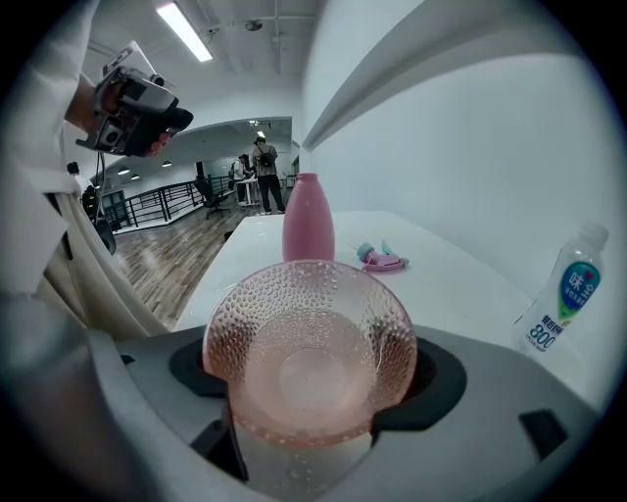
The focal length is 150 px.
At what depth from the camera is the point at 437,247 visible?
317 mm

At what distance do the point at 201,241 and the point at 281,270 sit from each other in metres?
2.689

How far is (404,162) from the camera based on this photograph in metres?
0.530

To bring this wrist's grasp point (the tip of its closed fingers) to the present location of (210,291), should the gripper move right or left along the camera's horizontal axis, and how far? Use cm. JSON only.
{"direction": "left", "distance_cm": 14.6}

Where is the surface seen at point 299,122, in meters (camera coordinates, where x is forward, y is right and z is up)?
(2.502, -0.248, 2.617)

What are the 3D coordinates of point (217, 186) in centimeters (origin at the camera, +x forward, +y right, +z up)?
(402.5, -296.9, 197.4)

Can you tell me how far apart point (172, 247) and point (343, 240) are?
2.805 m

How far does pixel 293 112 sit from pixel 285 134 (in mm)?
1948

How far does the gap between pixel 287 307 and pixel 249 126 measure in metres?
5.675

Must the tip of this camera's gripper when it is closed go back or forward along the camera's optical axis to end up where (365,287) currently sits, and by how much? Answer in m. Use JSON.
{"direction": "back", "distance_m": 0.019}

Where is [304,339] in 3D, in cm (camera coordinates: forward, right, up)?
(10.1, -0.5, -6.7)

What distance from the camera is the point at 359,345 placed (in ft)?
0.289

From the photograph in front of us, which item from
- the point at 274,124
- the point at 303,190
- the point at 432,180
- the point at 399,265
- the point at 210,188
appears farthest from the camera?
the point at 274,124

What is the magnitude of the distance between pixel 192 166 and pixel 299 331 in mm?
5662

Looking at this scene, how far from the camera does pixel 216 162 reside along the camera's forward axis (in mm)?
3953

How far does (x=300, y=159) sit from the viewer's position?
295.6cm

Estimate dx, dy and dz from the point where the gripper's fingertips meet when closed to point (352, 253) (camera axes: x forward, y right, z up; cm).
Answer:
(19.1, 9.0, 4.5)

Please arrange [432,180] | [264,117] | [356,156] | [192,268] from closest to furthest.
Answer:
[432,180] < [356,156] < [192,268] < [264,117]

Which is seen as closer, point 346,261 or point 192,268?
point 346,261

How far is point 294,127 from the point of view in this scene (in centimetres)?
255.6

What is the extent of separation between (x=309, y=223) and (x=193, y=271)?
1.857m

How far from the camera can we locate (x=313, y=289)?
101mm

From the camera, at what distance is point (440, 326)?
0.448ft

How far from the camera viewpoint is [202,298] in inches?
7.13

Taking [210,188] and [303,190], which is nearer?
[303,190]

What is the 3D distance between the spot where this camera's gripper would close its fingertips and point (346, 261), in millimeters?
182

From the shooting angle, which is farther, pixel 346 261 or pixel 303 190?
pixel 346 261
